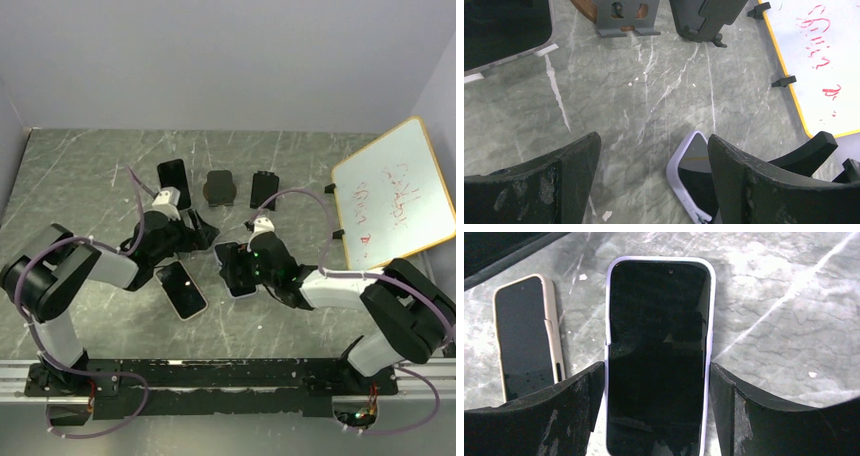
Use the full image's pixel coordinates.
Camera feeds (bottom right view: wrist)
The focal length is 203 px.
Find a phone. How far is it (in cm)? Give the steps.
Pixel: (658, 316)
Edges: (605, 355), (710, 358)
Size in the image = √((710 - 605)² + (358 - 355)²) = 105 px
Actual size ≈ 7.4 cm
Depth = focal length · actual size / size in the image = 203 · 7.4 / 105 = 14.3 cm
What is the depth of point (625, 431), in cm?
14.8
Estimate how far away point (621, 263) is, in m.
0.14
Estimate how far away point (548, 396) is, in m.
0.08
